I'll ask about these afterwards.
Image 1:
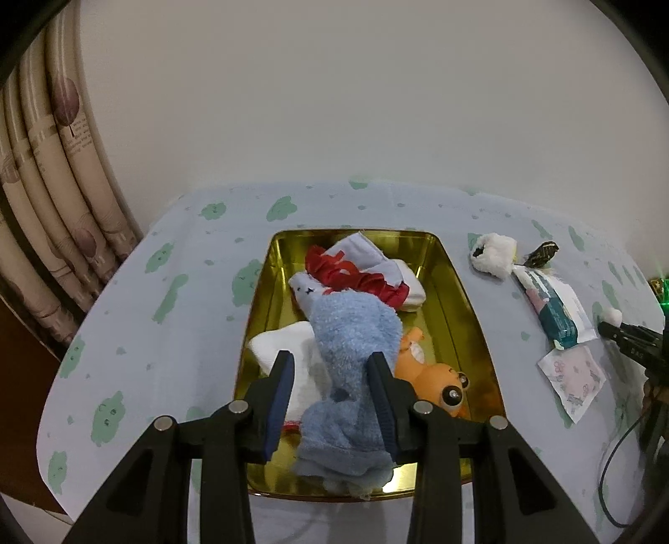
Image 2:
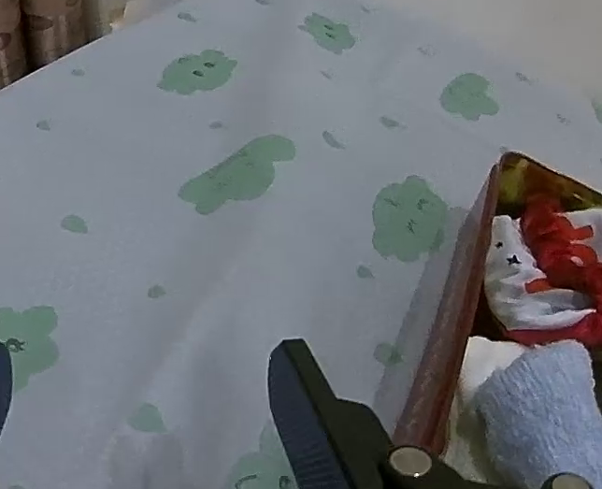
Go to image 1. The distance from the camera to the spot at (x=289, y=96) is 12.9 inches.
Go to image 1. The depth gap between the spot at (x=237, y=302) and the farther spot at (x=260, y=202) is 5.6 inches.
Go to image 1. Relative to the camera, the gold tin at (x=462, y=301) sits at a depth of 7.9 inches.
